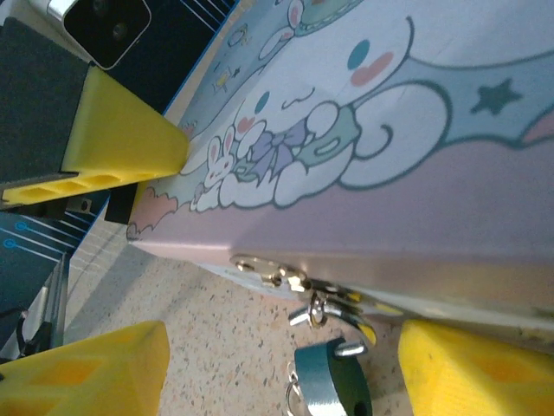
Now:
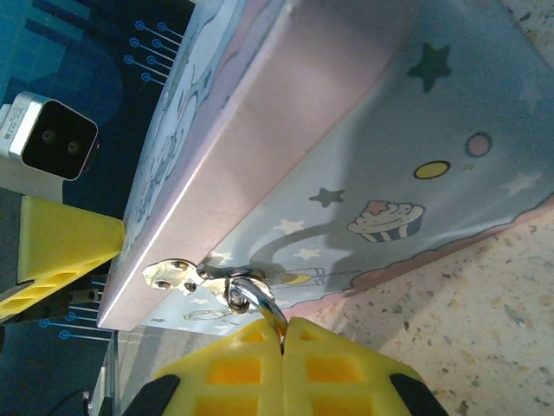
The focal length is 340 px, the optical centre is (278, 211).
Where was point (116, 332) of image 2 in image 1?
[68, 255]
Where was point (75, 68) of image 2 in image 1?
out of view
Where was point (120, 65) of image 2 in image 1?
out of view
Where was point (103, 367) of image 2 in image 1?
[45, 288]
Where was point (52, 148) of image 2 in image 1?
[87, 38]
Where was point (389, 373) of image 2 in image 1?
on the gripper
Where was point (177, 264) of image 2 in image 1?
moved
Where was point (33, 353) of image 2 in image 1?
out of view
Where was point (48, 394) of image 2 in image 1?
out of view
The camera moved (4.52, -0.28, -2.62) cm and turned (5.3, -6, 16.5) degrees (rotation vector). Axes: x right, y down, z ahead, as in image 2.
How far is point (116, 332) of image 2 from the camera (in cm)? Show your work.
Match in image 1: (68, 255)
Lens distortion: small
Corrected for the turn = (68, 255) rotated by (-5.3, 6, -16.5) degrees = (134, 335)
Shift in x = 134 - 116 = 18 px
Pixels from centre = 134 - 278 = -144 px
Depth = (focal length × move right - pixels from centre × move ahead) / shift = (340 × 4.52 - (-144) × (-2.62)) / 18 = (1536.8 - 377.28) / 18 = 1159.52 / 18 = 64.4 cm
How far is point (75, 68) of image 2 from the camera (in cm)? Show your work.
Match in image 1: out of view, so can't triangulate
Depth ≈ 63.8 cm
